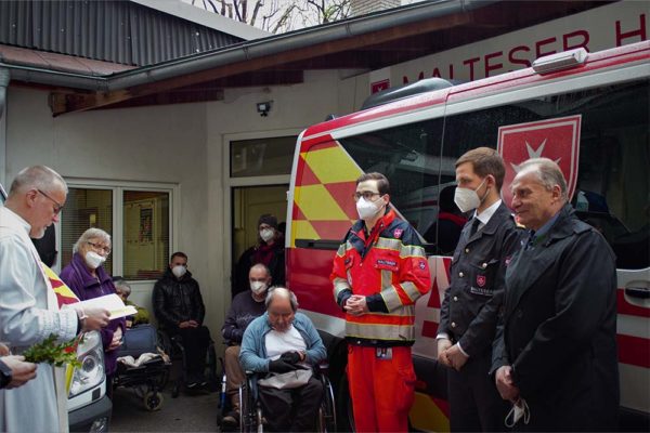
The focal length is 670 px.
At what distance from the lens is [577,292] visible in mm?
2646

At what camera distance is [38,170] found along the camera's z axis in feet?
10.3

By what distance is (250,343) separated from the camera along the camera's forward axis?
4637 mm

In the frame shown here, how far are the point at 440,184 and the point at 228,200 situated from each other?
4.98m

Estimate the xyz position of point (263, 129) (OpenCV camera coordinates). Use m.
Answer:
(-0.76, -1.08, 8.26)

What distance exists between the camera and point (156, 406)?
6.55m

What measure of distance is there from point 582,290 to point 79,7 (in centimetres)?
786

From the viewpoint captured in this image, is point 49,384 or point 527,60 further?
point 527,60

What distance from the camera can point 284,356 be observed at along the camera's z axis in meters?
4.52

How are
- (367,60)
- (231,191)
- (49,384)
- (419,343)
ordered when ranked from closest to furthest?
(49,384) < (419,343) < (367,60) < (231,191)

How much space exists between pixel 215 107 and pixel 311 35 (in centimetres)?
273

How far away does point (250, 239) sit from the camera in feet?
29.0

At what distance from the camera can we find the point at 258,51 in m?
6.50

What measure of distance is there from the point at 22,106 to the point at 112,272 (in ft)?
7.15

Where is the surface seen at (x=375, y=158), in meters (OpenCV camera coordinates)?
(0.34, -0.39, 4.55)

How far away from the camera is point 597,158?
3.16 m

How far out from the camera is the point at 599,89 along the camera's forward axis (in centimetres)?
317

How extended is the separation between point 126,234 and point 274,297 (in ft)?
13.9

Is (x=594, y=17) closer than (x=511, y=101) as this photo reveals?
No

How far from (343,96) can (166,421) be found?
3.91 metres

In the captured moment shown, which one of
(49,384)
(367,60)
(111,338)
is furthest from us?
(367,60)

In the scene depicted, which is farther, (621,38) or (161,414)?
(161,414)

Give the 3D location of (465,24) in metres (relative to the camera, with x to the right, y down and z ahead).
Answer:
(1.17, -1.60, 5.55)
